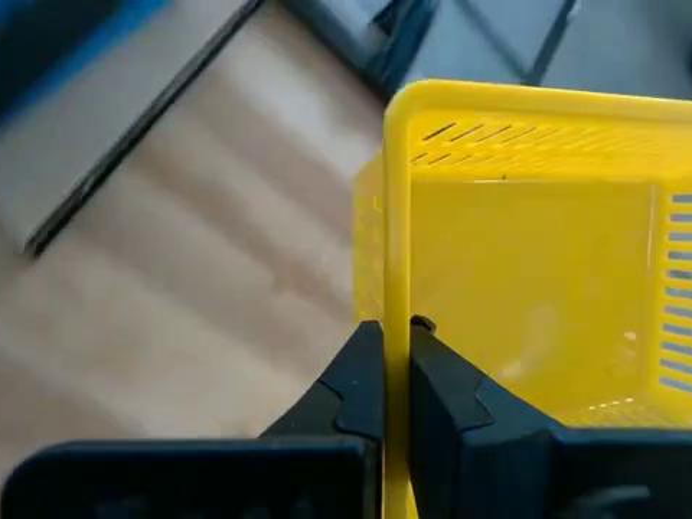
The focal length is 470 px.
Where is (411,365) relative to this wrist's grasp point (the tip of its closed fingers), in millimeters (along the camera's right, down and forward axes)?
(2, 0, -25)

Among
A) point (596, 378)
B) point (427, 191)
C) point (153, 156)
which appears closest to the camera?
point (427, 191)

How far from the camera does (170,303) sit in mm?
244

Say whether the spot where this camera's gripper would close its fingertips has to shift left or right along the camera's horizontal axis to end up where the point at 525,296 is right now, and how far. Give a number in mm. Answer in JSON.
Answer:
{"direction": "right", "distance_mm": 61}

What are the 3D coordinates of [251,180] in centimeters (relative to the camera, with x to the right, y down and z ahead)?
(-5.5, -4.6, 27.4)

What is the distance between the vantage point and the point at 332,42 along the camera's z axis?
0.302 metres

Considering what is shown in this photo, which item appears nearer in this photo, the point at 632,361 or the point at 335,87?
the point at 632,361

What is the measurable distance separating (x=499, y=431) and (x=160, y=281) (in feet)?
0.713

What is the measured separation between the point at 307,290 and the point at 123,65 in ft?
0.522

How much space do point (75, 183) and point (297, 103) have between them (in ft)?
0.450

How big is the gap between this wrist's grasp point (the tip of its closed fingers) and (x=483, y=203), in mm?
88

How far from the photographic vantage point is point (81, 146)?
231 millimetres

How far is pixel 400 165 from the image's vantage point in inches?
3.39

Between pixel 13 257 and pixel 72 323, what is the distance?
39 mm

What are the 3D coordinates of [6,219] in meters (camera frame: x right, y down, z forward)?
(-0.155, -0.018, 0.210)

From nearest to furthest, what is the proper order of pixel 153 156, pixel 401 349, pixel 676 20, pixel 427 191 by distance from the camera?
1. pixel 401 349
2. pixel 427 191
3. pixel 153 156
4. pixel 676 20

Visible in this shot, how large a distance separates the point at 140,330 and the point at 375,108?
0.209 meters

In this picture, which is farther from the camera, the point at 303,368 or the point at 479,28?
the point at 479,28

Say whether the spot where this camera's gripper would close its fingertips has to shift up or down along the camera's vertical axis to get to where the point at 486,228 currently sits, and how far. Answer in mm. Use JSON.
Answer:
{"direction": "up", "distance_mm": 31}

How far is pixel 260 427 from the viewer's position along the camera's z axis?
260 mm

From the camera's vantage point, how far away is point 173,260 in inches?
9.74

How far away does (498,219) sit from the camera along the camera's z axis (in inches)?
7.00

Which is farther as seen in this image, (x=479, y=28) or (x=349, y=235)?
(x=479, y=28)

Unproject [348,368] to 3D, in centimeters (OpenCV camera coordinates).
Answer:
(0.0, 1.8, 7.9)

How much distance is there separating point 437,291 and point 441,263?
1.1 centimetres

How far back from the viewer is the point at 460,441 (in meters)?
0.061

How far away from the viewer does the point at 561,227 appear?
185 millimetres
